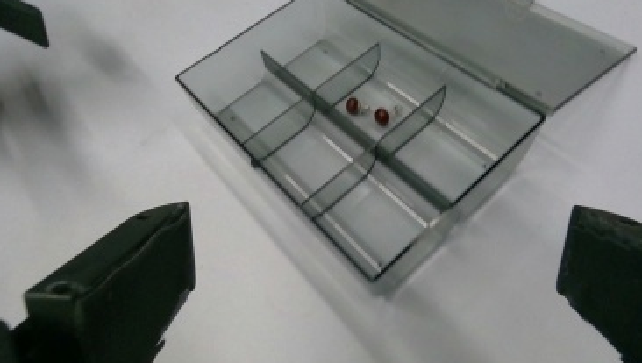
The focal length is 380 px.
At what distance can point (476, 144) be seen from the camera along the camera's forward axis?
233 mm

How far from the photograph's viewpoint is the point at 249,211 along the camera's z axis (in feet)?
0.80

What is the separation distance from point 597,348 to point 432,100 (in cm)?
15.4

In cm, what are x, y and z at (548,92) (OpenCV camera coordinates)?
(15.1, -6.0, 24.7)

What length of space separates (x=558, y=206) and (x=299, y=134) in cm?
16.5

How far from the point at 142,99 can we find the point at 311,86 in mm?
140

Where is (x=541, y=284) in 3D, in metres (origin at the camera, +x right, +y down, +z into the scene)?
(0.113, 0.053, 0.190)

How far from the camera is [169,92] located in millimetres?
312

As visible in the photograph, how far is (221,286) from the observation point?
0.22m

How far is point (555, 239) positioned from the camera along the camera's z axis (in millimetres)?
200

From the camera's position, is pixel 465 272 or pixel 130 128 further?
pixel 130 128

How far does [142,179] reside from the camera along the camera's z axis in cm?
27.1

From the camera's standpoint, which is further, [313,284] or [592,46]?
[592,46]

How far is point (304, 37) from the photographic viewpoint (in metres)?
0.29

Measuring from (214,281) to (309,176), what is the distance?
8.5 centimetres

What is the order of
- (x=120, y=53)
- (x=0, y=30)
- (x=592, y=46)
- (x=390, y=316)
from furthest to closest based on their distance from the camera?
(x=0, y=30)
(x=120, y=53)
(x=592, y=46)
(x=390, y=316)

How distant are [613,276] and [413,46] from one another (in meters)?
0.20

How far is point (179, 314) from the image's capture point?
21.7 centimetres

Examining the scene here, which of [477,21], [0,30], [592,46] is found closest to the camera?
[592,46]

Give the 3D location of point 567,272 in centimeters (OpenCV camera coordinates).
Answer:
(5.3, 2.0, 7.9)

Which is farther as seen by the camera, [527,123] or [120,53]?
[120,53]

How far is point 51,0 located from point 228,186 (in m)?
0.34

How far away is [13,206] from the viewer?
0.923 feet
